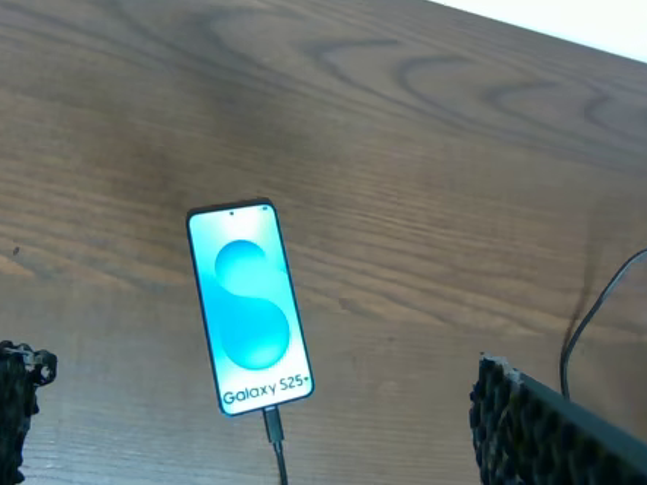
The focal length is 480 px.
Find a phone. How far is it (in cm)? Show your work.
Pixel: (262, 370)
Edge pixels: (230, 203), (268, 405)
Size in pixels = sqrt((268 - 230)^2 + (405 - 203)^2) = 206 px
Actual size: about 16.1 cm
Distance from the camera = focal length * actual size / size in pixels = 480 * 16.1 / 206 = 37.5 cm
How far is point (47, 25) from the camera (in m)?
0.404
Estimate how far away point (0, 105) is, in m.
0.377
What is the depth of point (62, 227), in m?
0.364
